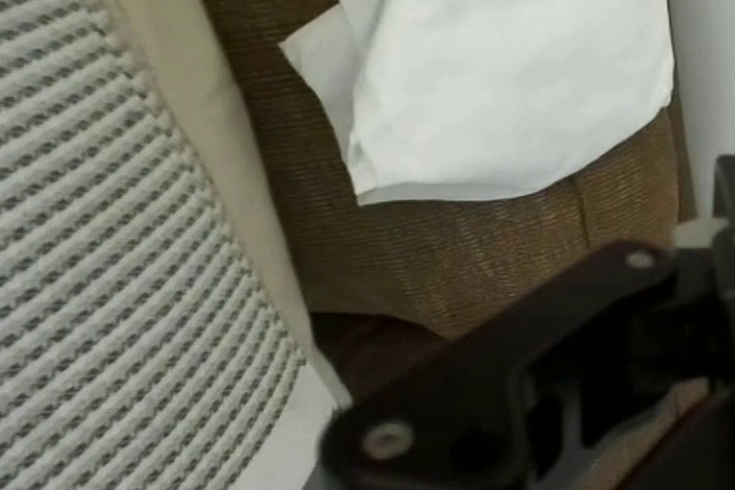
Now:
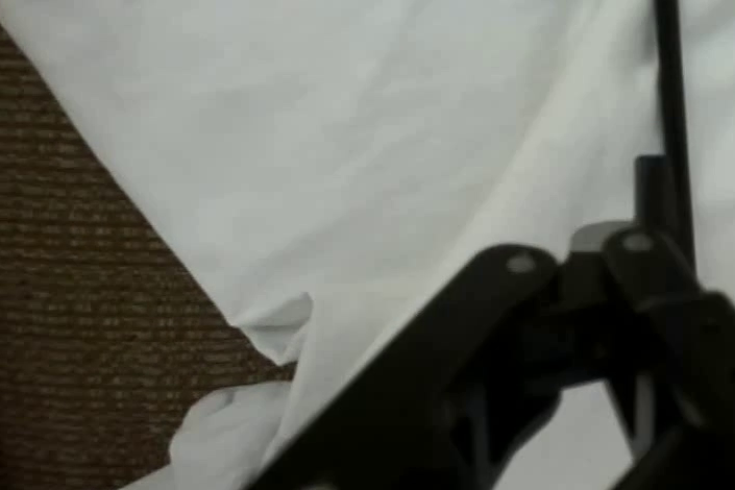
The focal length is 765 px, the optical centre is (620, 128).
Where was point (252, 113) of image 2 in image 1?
out of view
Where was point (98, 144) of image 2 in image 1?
out of view
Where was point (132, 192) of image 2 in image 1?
out of view
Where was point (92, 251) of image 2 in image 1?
out of view
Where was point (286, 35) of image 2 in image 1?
out of view
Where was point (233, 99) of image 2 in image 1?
out of view
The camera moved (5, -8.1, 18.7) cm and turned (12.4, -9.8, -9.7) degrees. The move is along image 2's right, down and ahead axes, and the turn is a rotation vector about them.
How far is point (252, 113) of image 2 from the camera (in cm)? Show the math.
In image 1: out of view, so can't triangulate
Estimated depth ~ 18.3 cm
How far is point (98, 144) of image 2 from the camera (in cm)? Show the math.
In image 1: out of view, so can't triangulate
Estimated depth ~ 17.8 cm
